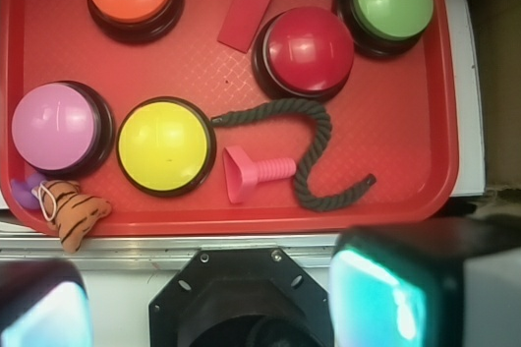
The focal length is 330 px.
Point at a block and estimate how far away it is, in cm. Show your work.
Position in the image: (247, 14)
Endpoints: (230, 6), (260, 20)
Size in pixels = sqrt((260 - 230)**2 + (20 - 6)**2) = 33 px
True size ~ 3.0 cm
Depth = focal length * true size / size in pixels = 330 * 3.0 / 33 = 30.0 cm
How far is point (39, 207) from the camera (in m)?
0.273
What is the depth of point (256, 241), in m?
0.274
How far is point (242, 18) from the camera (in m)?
0.285
